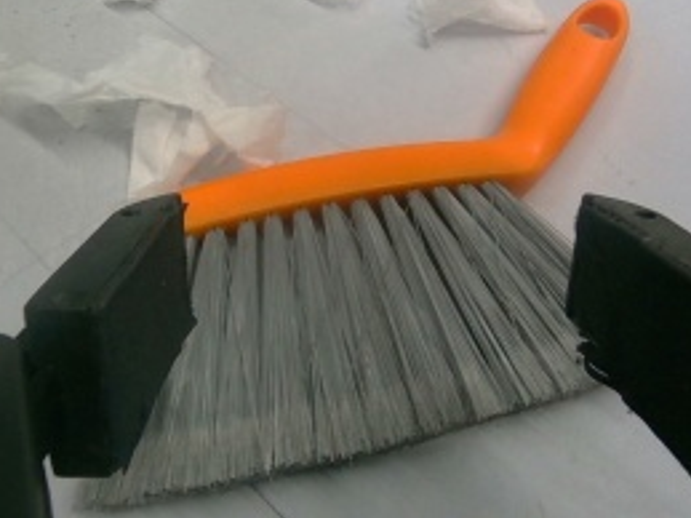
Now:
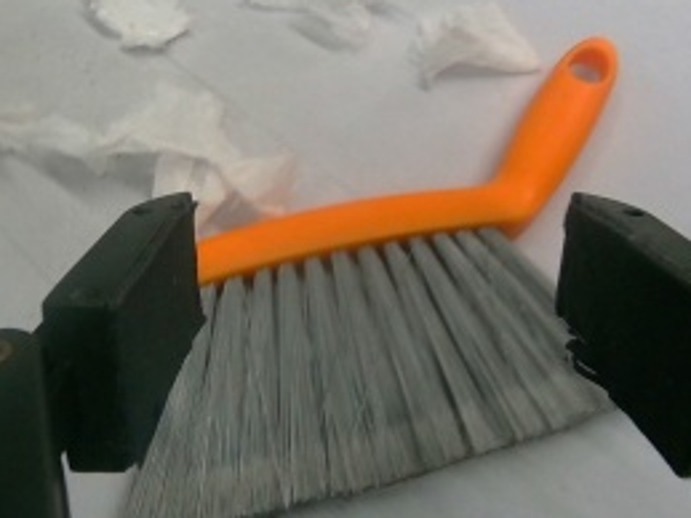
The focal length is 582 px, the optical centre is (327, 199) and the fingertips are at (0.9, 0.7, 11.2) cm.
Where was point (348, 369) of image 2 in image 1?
[338, 326]
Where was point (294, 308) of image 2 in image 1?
[281, 262]
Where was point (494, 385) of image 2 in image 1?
[499, 346]
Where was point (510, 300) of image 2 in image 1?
[517, 257]
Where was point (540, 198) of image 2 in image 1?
[548, 153]
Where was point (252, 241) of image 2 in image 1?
[236, 192]
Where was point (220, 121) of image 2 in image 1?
[205, 73]
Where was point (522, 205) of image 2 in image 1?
[529, 159]
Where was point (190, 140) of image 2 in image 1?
[173, 90]
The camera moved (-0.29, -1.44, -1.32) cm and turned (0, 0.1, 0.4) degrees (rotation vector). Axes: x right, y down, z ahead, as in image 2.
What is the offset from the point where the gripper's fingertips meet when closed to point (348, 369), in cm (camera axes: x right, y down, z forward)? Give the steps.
Same point in image 1: (338, 326)
Lens distortion: small
With the camera's turn undone = (338, 326) rotated by (0, -0.1, -0.4) degrees = (338, 326)
Disparity in y = 326 - 369 = -43 px
Pixels from centre = 326 - 199 = 127 px
Depth = (focal length * move down - pixels from centre * move ahead) / disparity = (582 * (-1.44) - 127 * (-1.32)) / (-43) = (-838.08 - (-167.64)) / (-43) = -670.44 / (-43) = 15.6 cm
Right of the camera = (x - centre x) * depth / focal length = (348 - 327) * 15.6 / 582 = 0.6 cm
Down from the camera = (y - centre y) * depth / focal length = (369 - 199) * 15.6 / 582 = 4.6 cm
From the fingertips = (right, down, depth) - fingertips = (0.6, 4.6, 15.6) - (0.9, 0.7, 11.2) = (-0.3, 3.9, 4.4) cm
Between the fingers? no
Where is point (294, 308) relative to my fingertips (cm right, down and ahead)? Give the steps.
Same point in image 1: (281, 262)
Lens distortion: small
With the camera's turn undone = (281, 262) rotated by (0, -0.1, -0.4) degrees = (280, 262)
Disparity in y = 262 - 308 = -46 px
Pixels from centre = 262 - 199 = 63 px
Depth = (focal length * move down - pixels from centre * move ahead) / disparity = (582 * (-1.44) - 63 * (-1.32)) / (-46) = (-838.08 - (-83.16)) / (-46) = -754.92 / (-46) = 16.4 cm
Right of the camera = (x - centre x) * depth / focal length = (294 - 327) * 16.4 / 582 = -0.9 cm
Down from the camera = (y - centre y) * depth / focal length = (308 - 199) * 16.4 / 582 = 3.1 cm
From the fingertips = (right, down, depth) - fingertips = (-0.9, 3.1, 16.4) - (0.9, 0.7, 11.2) = (-1.8, 2.4, 5.2) cm
Between the fingers? no
